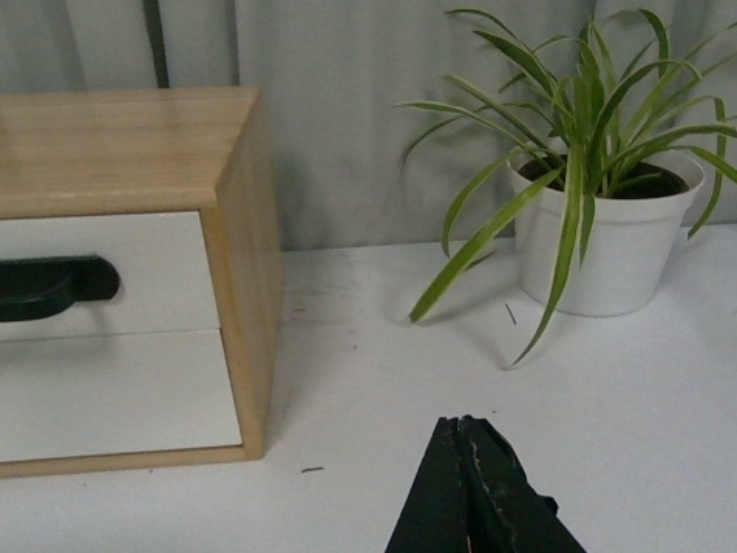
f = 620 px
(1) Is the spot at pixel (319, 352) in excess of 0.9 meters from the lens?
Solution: No
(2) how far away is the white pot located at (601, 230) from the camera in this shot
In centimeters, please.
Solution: 58.2 centimeters
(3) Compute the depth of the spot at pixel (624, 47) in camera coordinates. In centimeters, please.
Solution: 65.1 centimeters
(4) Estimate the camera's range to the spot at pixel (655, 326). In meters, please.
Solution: 0.624 meters
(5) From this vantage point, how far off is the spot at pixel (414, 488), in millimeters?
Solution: 80 millimeters
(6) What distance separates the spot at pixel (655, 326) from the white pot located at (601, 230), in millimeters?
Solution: 128 millimeters
